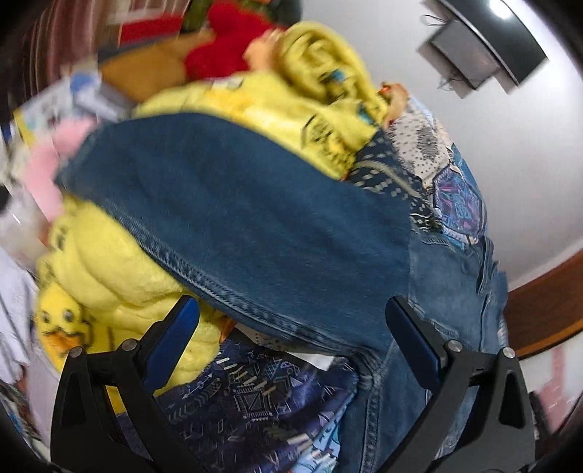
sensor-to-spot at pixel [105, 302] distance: 115 mm.
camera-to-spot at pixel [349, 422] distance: 130 mm.
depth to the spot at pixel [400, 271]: 212 mm.
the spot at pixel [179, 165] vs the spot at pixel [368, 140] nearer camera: The spot at pixel [179, 165].
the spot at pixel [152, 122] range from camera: 176 mm.
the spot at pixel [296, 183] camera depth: 191 mm.
